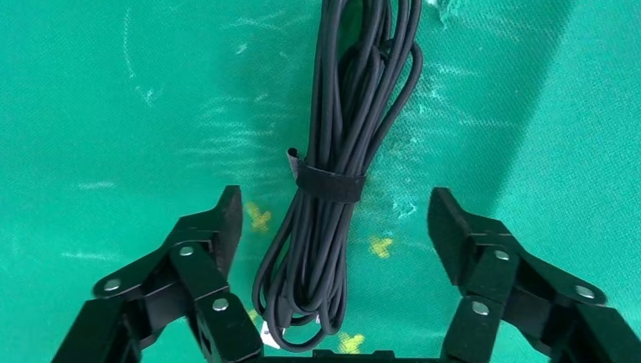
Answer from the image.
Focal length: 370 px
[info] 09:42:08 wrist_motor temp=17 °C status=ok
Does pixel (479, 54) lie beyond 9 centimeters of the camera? Yes.
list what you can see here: black cable, cable strap, gripper fingers, green surface
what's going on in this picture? a bundled black cable lies on a worn green surface between the two black fingers of a gripper.
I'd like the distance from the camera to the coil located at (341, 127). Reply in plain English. Estimated at 14.1 centimeters.
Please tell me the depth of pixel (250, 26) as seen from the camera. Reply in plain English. Pixel (250, 26) sits about 15.6 centimeters away.
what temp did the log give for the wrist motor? the log gave 17 °C for the wrist motor.
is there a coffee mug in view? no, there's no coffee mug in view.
